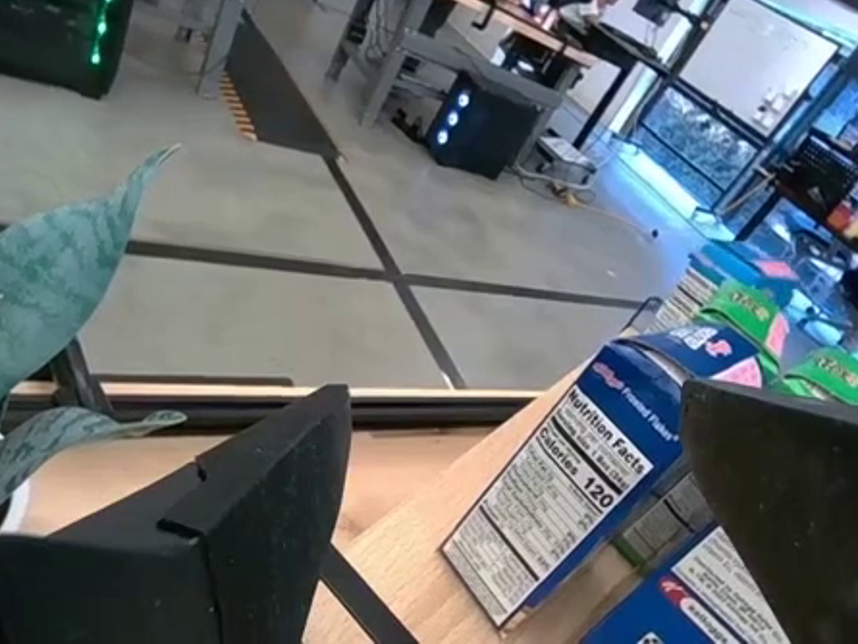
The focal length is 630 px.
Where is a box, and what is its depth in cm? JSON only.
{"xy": [581, 473], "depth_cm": 21.2}
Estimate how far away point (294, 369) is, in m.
1.45
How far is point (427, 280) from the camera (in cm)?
198.8
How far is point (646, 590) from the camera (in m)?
0.21
